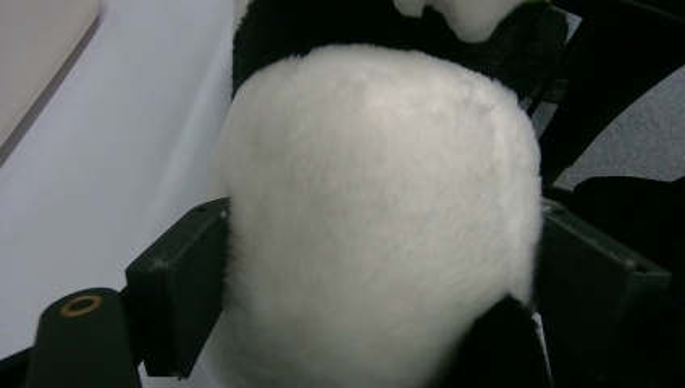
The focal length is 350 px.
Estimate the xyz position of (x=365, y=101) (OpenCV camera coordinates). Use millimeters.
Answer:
(5, -21, 78)

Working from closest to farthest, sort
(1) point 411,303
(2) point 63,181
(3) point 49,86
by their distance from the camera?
(1) point 411,303 → (2) point 63,181 → (3) point 49,86

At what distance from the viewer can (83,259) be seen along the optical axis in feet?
0.59

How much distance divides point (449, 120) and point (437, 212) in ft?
0.07

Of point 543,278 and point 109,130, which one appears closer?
point 543,278

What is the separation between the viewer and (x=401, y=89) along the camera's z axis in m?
0.08

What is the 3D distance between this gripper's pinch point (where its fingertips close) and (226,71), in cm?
18.7

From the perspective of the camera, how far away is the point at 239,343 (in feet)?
0.27

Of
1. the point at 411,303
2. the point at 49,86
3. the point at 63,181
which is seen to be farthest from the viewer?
the point at 49,86

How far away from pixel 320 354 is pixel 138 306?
37 millimetres

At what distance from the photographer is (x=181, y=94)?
234 mm

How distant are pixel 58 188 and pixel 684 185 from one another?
506 millimetres

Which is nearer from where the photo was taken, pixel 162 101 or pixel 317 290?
pixel 317 290

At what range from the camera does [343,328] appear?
0.07 meters

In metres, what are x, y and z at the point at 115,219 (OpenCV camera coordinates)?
(-0.125, 0.014, 0.191)

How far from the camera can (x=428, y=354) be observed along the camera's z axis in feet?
0.24

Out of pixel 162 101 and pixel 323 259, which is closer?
pixel 323 259

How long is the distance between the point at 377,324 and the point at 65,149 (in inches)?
8.82

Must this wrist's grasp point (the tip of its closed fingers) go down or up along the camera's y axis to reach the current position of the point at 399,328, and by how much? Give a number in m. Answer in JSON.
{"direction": "down", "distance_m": 0.020}

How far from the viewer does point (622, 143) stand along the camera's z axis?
1198 millimetres

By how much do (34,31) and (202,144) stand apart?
0.361 feet

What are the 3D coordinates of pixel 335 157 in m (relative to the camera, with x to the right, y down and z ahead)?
(-0.002, -0.008, 0.076)

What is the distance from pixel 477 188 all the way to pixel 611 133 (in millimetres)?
1466

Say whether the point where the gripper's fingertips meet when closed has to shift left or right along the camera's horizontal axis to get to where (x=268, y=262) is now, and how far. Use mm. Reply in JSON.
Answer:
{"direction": "left", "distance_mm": 26}

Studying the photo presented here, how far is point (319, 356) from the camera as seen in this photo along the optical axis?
0.245 feet

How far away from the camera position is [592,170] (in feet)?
3.70

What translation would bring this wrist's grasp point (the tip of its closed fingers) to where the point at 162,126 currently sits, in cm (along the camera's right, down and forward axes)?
(-12.4, -5.0, 10.8)
